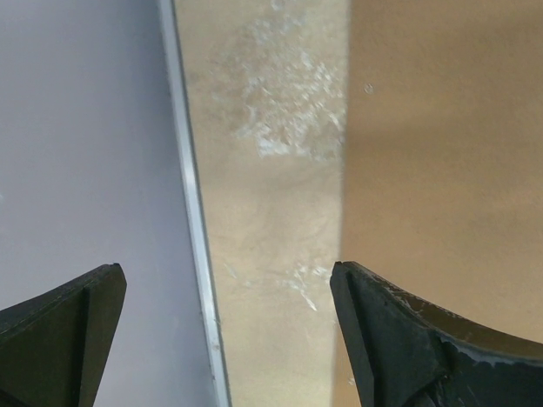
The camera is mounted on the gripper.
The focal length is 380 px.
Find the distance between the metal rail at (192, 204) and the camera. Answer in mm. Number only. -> 292
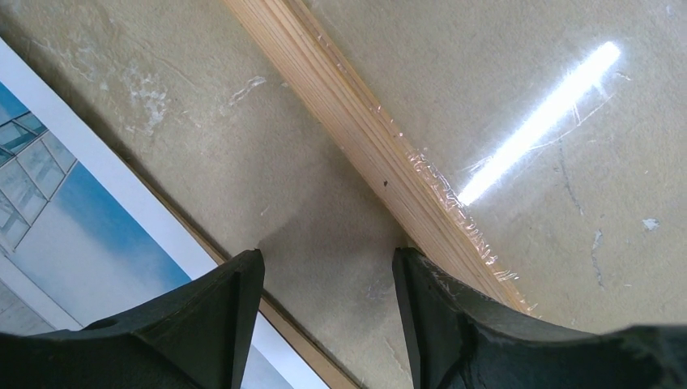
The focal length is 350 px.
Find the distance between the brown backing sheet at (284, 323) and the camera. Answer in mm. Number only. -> 161
